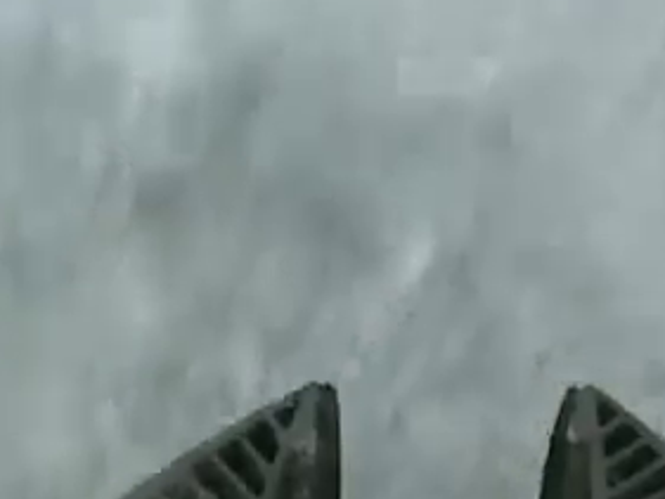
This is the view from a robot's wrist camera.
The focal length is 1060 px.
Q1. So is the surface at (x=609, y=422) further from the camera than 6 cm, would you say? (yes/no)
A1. Yes

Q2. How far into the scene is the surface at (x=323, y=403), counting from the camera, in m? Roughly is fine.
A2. Around 0.13 m.

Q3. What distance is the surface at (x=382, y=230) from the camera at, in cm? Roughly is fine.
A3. Looks like 19 cm.

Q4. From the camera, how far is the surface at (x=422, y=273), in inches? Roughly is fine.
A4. That's 8 in.

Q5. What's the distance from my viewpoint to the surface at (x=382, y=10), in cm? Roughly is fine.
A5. Looks like 21 cm.

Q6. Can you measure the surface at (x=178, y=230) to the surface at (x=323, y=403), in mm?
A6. The distance is about 70 mm.

